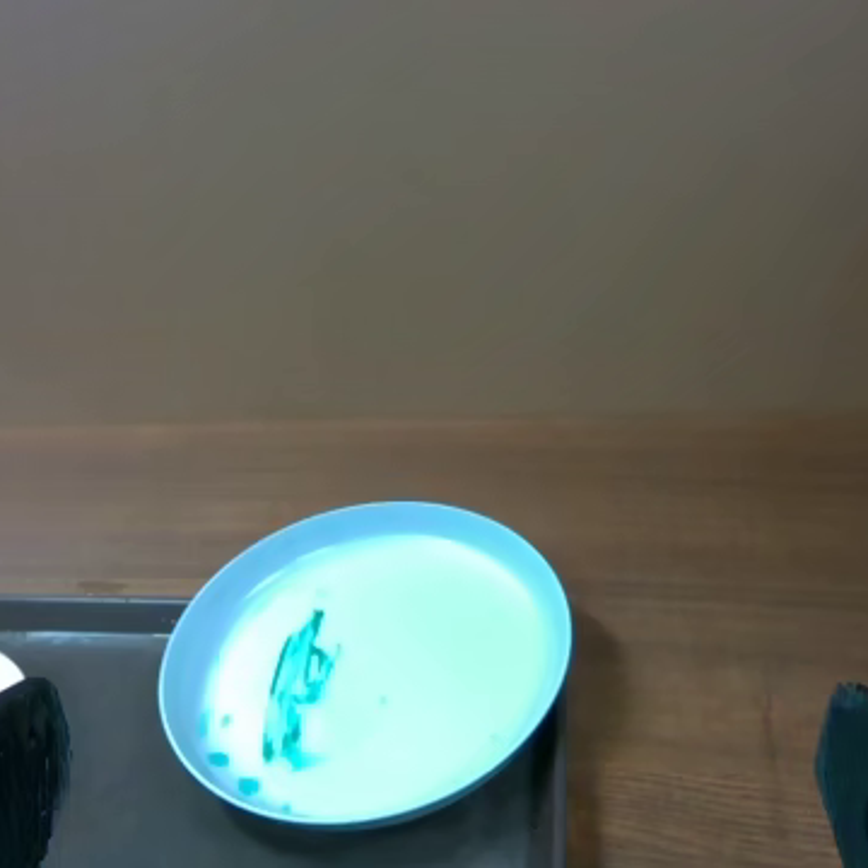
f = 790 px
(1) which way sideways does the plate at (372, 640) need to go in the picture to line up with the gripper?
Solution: Right
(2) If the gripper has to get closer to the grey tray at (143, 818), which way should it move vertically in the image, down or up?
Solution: Down
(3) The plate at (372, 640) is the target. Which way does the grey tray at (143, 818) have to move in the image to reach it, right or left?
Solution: Right
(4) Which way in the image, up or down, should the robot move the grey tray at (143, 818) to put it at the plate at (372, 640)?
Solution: Up
